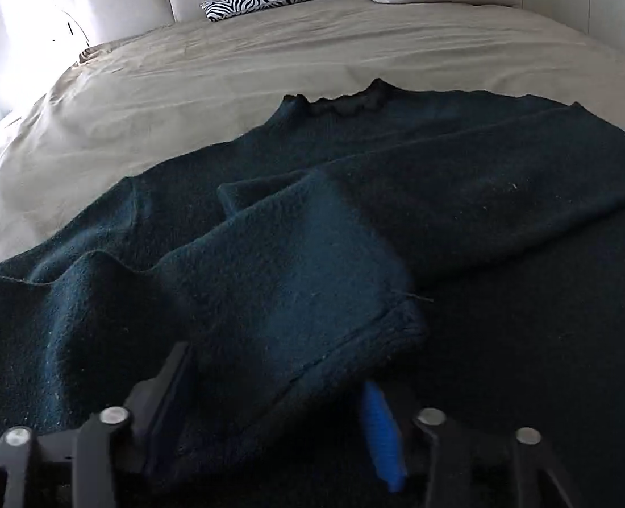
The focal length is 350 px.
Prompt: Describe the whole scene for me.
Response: A robot or hand-held gripper is positioned over a dark teal top spread on a wrinkled beige bed cover, with the sleeves folded across the front. A black and white striped item sits at the far end of the bed. Bright light comes in at the upper left.

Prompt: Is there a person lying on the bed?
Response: No, nobody is on the bed.

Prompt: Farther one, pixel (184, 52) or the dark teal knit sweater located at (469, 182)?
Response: Pixel (184, 52).

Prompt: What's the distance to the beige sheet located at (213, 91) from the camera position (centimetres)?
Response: 37.9 cm.

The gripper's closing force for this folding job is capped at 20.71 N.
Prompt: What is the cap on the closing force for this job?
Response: 20.71 N

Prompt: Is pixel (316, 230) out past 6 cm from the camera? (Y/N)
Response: Y.

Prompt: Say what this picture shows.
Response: A dark teal garment with its sleeves folded inward lies on a bed with a beige cover, with gripper jaws at the bottom of the view.

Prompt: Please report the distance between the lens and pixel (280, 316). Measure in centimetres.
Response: 11.8 cm.

